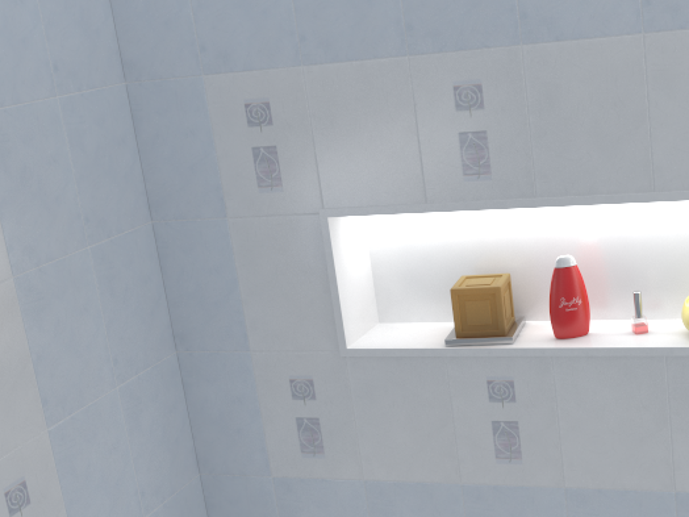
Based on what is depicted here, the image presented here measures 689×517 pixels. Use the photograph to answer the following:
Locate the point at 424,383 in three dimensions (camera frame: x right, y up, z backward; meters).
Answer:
(0.19, -0.29, -2.70)

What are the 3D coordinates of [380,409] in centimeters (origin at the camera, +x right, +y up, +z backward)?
(9, -36, -277)

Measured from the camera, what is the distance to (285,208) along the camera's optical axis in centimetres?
273

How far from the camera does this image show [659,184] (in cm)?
236

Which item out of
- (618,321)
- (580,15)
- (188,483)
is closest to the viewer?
(580,15)

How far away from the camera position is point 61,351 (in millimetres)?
2572

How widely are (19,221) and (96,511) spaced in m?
0.67

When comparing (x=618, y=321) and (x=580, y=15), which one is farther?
(x=618, y=321)

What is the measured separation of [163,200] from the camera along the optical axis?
2.86 meters

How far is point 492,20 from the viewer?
2.42 meters

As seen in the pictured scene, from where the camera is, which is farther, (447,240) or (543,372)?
(447,240)

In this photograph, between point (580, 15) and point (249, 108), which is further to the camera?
point (249, 108)

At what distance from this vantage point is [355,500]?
286 centimetres

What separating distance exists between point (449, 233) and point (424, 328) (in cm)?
24

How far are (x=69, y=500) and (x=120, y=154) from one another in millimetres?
797

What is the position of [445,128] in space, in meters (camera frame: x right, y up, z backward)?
(0.22, 0.28, -2.52)

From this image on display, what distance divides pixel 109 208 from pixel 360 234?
1.92ft

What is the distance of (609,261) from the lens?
2.64 m

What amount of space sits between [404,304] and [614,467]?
665 millimetres

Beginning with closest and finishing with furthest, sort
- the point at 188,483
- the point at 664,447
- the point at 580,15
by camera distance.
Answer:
the point at 580,15, the point at 664,447, the point at 188,483

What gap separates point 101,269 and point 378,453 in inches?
30.4

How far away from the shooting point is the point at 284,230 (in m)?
2.75

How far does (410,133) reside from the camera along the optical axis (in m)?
2.56
